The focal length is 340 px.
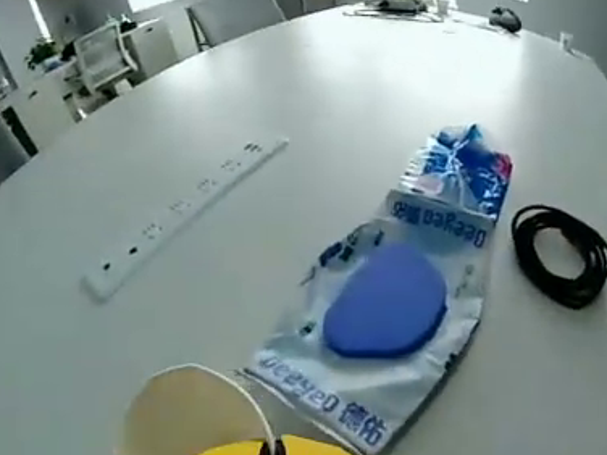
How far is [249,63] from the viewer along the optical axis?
2.394 ft

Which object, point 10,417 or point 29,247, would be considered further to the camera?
point 29,247

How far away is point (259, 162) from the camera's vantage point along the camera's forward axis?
0.404 meters

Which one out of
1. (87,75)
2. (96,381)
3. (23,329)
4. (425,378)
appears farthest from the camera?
(87,75)

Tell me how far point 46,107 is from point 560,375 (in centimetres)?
316.5

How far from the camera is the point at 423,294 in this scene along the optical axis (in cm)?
23.2

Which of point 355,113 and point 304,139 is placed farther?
point 355,113

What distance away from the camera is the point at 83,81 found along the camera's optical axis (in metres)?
2.322

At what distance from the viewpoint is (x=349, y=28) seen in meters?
0.948

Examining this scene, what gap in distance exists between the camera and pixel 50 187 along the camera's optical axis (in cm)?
46.8

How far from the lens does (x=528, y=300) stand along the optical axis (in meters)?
0.235

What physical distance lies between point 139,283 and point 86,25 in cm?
548.8

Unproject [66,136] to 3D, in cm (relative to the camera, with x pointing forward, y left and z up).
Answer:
(64.2, 53.9, 24.2)

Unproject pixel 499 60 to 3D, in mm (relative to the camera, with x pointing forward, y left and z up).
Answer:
(716, -518, 463)

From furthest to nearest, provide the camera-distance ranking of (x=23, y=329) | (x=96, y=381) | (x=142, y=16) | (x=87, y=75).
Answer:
(x=142, y=16)
(x=87, y=75)
(x=23, y=329)
(x=96, y=381)

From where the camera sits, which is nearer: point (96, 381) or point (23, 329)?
point (96, 381)

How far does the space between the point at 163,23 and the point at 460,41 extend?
292.9 centimetres

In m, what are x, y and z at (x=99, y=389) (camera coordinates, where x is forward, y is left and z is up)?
(0.213, 0.162, -0.123)

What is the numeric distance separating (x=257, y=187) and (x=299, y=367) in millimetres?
217

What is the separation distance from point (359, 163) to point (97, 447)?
0.375 meters

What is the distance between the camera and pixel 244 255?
29.8cm

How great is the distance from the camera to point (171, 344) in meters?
0.239

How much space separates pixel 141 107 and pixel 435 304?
68.2 centimetres
